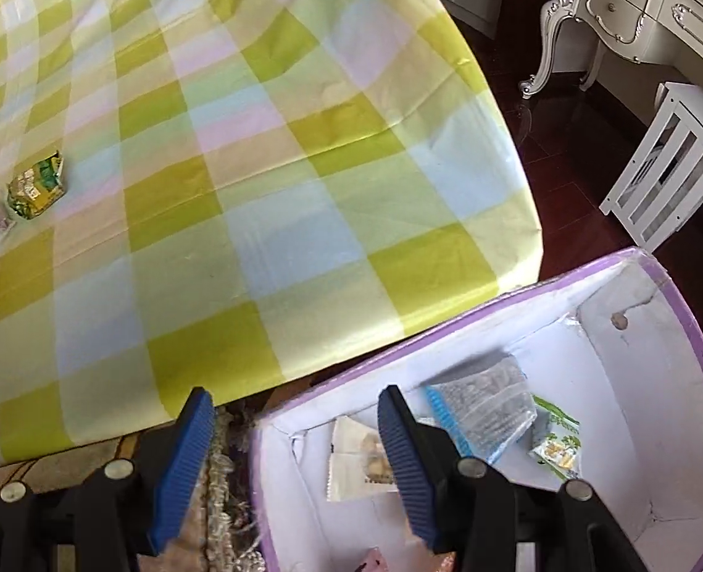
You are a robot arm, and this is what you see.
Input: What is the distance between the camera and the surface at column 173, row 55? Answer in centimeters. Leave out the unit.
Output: 27.2
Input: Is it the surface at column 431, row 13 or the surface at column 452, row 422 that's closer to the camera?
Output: surface at column 431, row 13
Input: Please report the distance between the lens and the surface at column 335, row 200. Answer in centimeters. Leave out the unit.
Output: 19.9
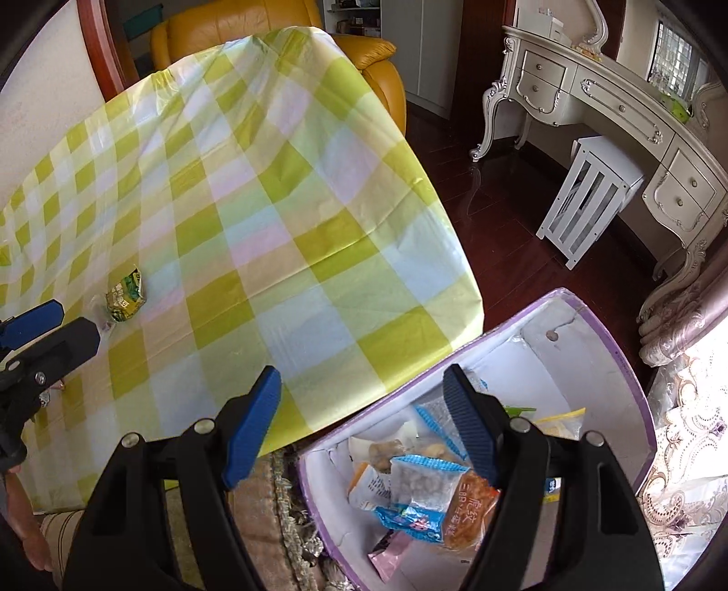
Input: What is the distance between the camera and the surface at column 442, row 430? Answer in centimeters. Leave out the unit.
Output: 25.9
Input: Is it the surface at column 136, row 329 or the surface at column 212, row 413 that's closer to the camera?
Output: surface at column 212, row 413
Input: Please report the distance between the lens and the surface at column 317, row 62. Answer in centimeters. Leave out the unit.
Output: 20.1
